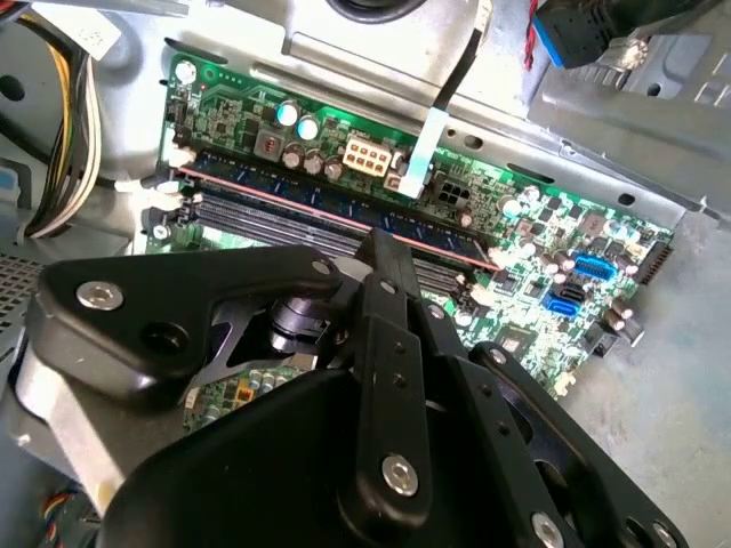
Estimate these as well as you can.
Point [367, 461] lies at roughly 61 millimeters from the camera.
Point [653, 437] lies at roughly 211 millimeters from the camera.
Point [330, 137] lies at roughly 194 millimeters from the camera.
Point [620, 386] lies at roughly 236 millimeters from the camera.
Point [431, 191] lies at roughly 207 millimeters from the camera.
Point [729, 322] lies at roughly 194 millimeters from the camera.
